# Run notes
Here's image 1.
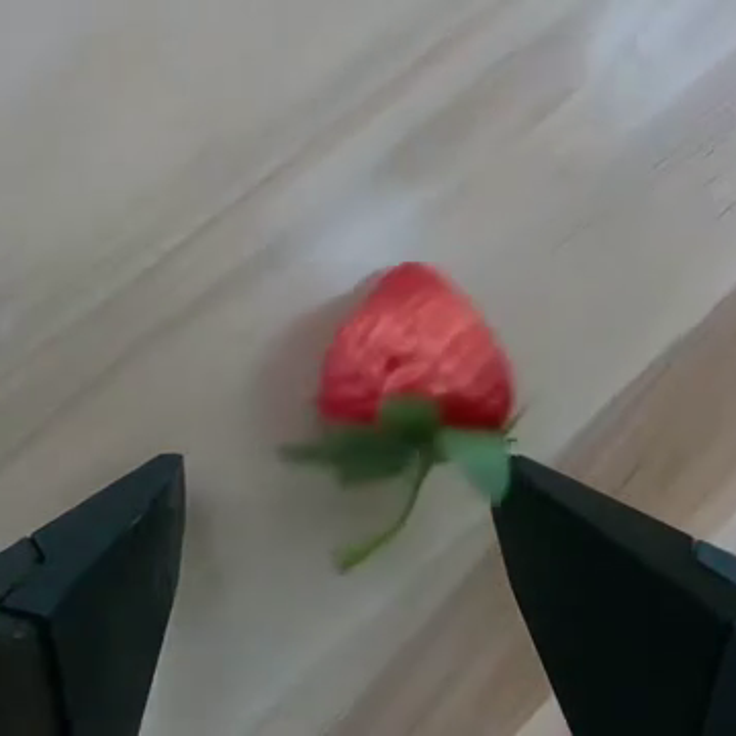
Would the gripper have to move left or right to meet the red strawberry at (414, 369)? Right
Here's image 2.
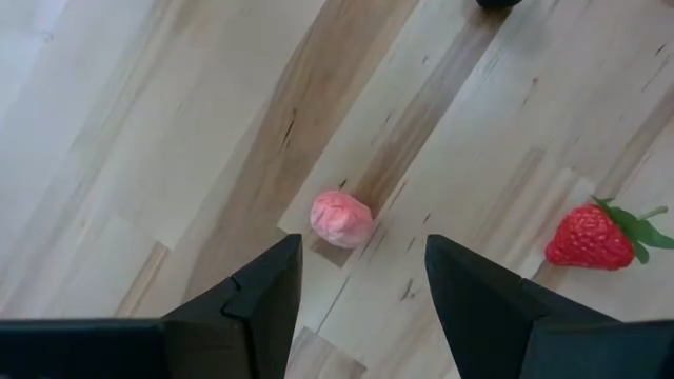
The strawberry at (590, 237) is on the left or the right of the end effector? Right
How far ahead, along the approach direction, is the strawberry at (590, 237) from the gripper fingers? About 4.4 cm
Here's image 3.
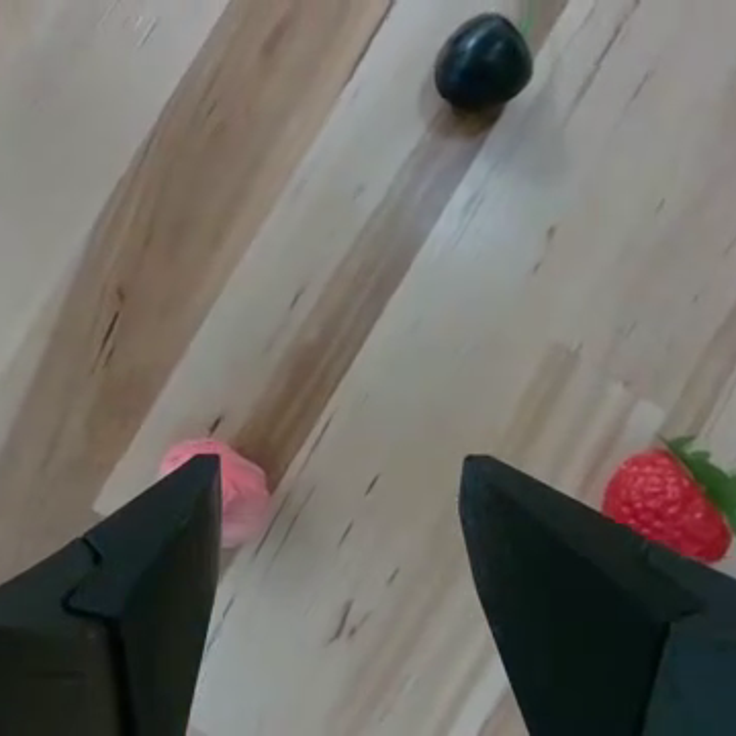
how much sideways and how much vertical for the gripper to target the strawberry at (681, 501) Right by 8.8 cm and down by 3.2 cm
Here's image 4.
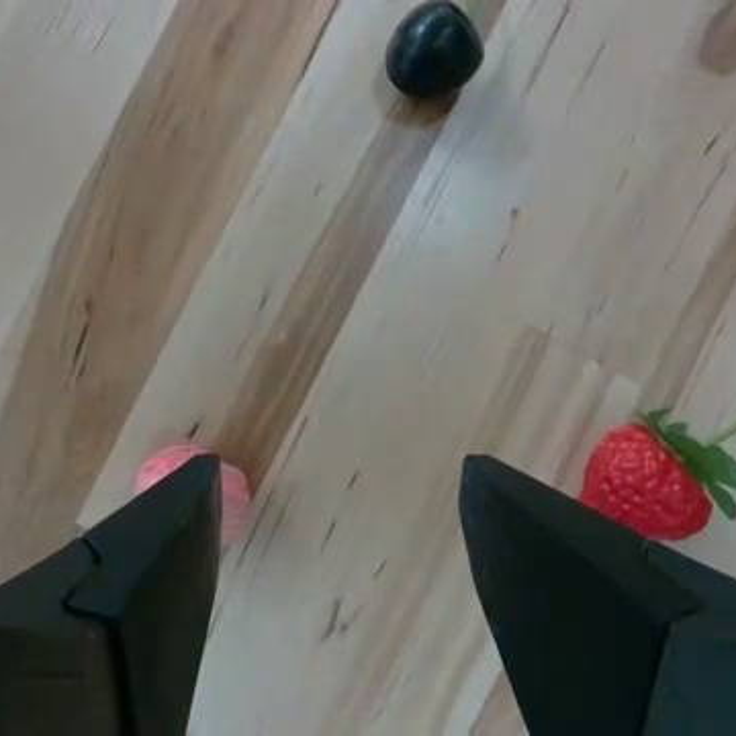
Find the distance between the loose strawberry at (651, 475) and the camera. About 16.8 cm
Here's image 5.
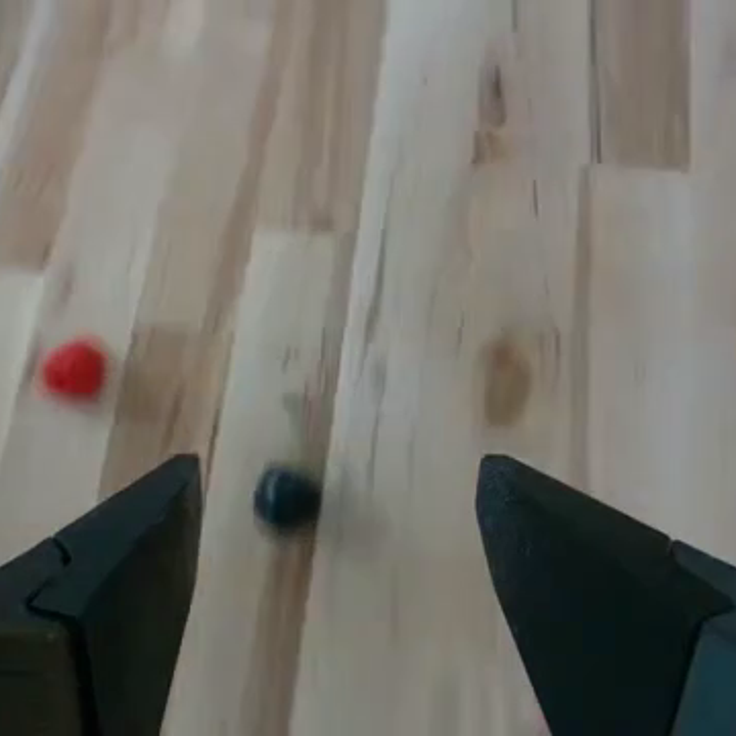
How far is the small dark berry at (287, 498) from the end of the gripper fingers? About 12.9 cm
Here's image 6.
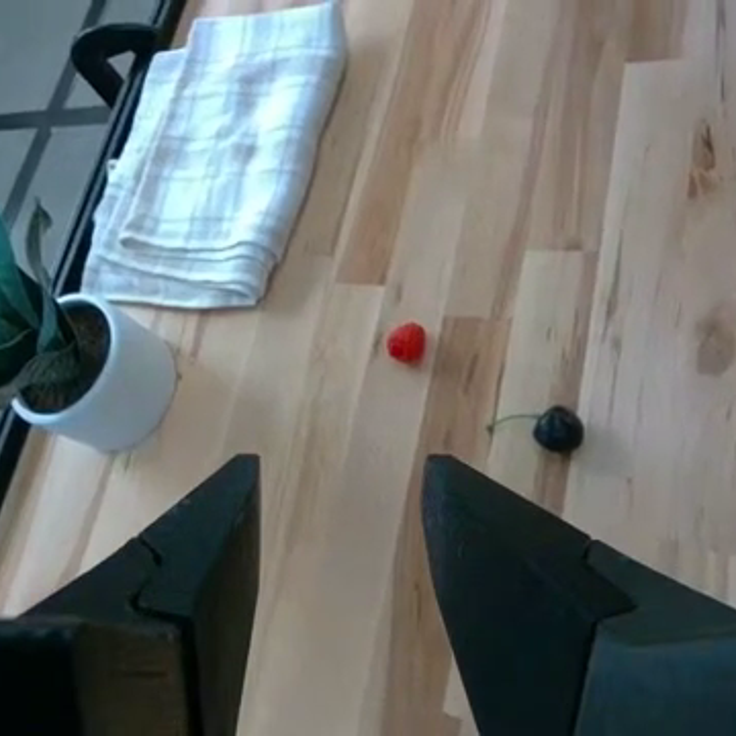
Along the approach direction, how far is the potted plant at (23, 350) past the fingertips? About 27.3 cm
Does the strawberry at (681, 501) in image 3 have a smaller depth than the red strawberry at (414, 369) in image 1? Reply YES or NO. NO
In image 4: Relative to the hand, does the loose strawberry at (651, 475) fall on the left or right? Right
